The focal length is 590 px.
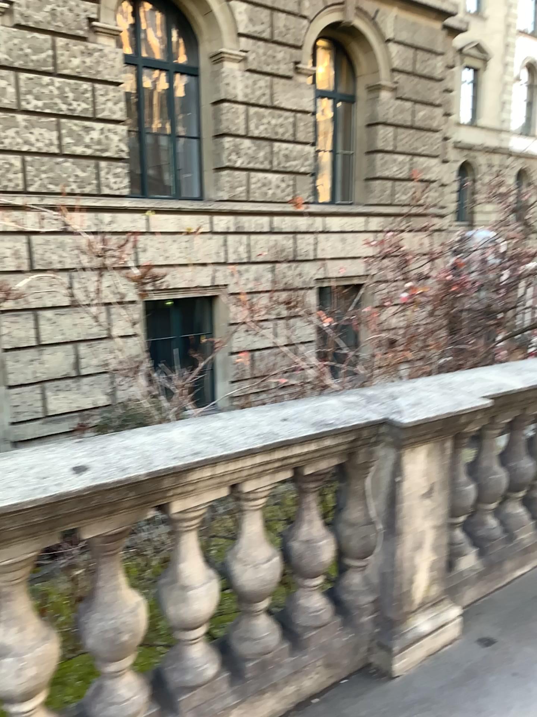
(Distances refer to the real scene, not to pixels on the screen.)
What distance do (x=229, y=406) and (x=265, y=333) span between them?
94 centimetres

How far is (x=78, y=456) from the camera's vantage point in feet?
4.99

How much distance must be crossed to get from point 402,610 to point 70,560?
129 centimetres

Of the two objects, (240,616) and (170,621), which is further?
(240,616)

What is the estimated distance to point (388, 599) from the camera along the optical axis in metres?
2.29

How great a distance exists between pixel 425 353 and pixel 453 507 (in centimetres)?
73

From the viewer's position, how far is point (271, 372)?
9.53 ft

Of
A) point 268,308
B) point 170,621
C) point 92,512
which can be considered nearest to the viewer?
point 92,512

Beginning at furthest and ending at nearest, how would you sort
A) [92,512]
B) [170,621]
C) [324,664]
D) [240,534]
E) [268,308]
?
[268,308] → [324,664] → [240,534] → [170,621] → [92,512]

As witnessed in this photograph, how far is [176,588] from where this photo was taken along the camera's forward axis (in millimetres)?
1823

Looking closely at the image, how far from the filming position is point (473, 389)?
2.37 metres

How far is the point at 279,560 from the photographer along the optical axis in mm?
2125

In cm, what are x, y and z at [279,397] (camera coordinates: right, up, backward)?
(5, -20, -250)

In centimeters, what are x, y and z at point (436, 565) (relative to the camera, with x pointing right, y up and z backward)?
(70, -89, -244)

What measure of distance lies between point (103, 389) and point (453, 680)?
1870mm

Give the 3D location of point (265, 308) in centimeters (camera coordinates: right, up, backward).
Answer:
(-1, 24, -327)

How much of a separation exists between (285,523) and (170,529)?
1.66 feet

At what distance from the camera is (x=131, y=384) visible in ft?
8.22

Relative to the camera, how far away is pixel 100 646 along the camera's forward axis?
1.67 m

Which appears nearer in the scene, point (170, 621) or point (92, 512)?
point (92, 512)

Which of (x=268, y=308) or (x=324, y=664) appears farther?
(x=268, y=308)

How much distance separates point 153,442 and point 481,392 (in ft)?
4.48

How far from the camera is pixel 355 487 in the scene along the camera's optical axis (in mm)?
2295
